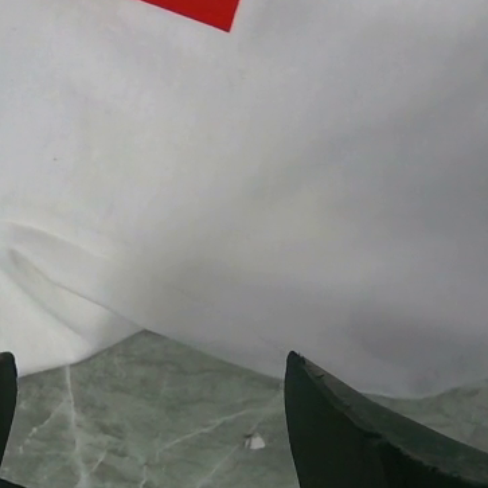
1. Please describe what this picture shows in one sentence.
A large white cloth with a red patch at its upper edge lies over a green, marble-patterned surface, with dark gripper fingers visible along the bottom of the view.
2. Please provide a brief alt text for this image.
White cloth on a green marbled surface
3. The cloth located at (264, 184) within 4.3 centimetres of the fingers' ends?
No
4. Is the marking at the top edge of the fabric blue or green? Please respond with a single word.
Red
